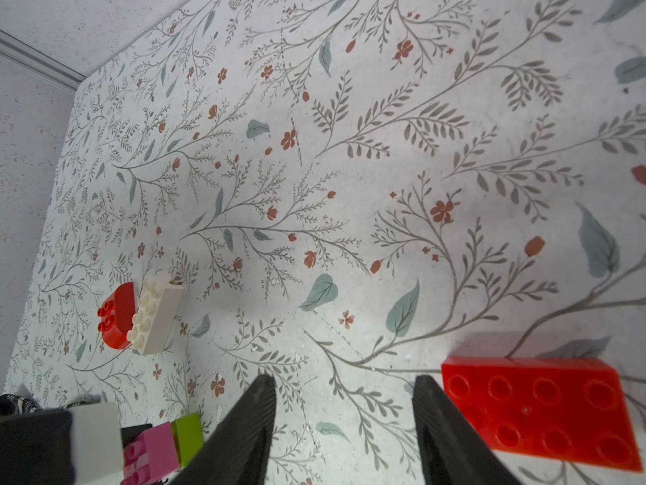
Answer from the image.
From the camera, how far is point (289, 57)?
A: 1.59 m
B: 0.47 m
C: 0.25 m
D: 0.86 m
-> C: 0.25 m
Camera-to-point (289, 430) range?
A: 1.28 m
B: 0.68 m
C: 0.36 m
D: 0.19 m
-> D: 0.19 m
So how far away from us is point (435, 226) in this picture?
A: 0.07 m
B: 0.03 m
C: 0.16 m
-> C: 0.16 m
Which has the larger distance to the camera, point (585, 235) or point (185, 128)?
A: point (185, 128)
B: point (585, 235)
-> A: point (185, 128)
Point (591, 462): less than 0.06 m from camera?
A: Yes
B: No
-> B: No
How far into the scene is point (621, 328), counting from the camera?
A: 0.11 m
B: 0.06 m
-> A: 0.11 m
